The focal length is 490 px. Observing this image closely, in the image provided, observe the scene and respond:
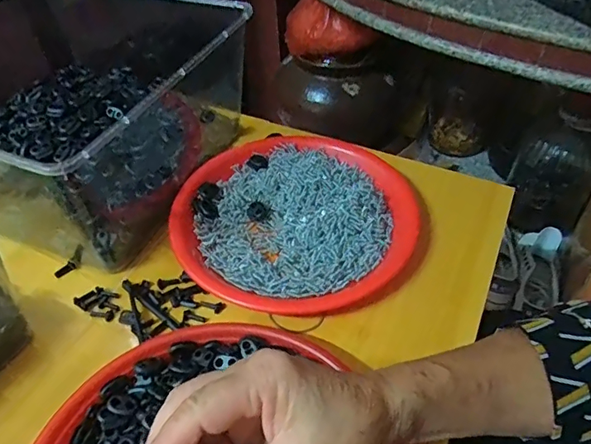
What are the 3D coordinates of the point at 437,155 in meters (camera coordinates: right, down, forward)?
(0.374, -0.176, 1.281)

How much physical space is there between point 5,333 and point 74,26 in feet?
1.35

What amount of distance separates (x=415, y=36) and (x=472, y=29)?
0.08m

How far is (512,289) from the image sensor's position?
0.88 meters

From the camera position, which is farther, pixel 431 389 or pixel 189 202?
pixel 189 202

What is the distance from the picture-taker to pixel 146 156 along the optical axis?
19.14 inches

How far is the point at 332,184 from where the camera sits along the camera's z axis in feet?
1.58

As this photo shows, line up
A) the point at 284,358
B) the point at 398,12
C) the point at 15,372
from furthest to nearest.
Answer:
the point at 398,12
the point at 15,372
the point at 284,358

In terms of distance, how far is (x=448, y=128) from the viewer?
1.22m

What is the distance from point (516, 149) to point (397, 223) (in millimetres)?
919

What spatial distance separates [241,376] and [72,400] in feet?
0.54

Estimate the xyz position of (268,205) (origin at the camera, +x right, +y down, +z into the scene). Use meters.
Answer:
(-0.027, -0.016, 0.480)

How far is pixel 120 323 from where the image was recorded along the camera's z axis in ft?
1.32

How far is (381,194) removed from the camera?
48.1 cm

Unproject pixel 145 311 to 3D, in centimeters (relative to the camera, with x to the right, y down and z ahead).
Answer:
(-12.6, 7.6, 40.9)

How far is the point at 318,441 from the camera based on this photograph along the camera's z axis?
0.720 ft

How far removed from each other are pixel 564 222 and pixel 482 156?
272 mm

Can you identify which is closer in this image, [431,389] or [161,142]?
[431,389]

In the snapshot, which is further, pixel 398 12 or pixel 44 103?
pixel 398 12

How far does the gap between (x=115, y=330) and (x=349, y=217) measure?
0.22m

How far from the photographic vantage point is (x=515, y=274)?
0.97 meters

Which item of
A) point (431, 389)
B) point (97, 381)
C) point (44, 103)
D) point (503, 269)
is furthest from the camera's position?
point (503, 269)

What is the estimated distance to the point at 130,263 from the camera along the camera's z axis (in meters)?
0.44
